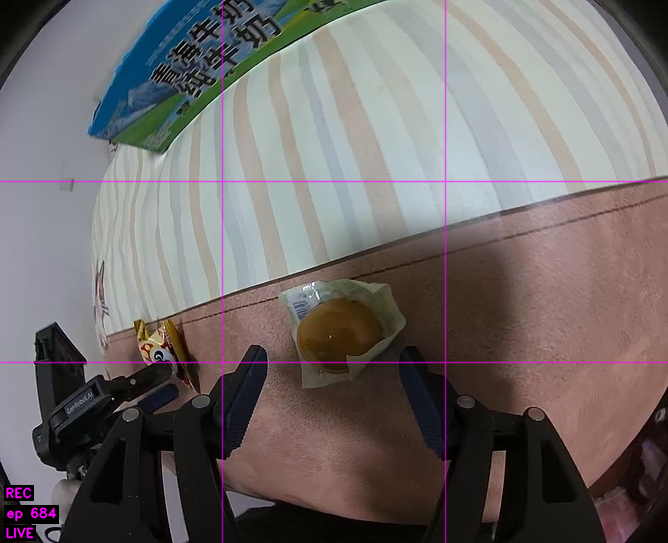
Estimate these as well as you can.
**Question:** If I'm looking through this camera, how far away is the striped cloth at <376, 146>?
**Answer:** I'd say 12.1 cm.

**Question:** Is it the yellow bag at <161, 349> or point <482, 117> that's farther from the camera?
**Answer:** The yellow bag at <161, 349> lies farther out.

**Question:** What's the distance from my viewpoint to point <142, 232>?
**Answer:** Maybe 24.4 cm.

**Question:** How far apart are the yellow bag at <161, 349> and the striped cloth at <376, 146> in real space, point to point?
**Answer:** Straight line: 25.3 cm.

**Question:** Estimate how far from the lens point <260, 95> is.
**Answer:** Looks like 15.2 cm.

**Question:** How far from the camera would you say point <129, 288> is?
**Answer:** Close to 27.5 cm.

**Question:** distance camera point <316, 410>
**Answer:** About 16.3 cm from the camera.

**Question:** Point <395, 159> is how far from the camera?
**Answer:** Looks like 11.7 cm.

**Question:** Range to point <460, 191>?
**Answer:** Around 10.8 cm.

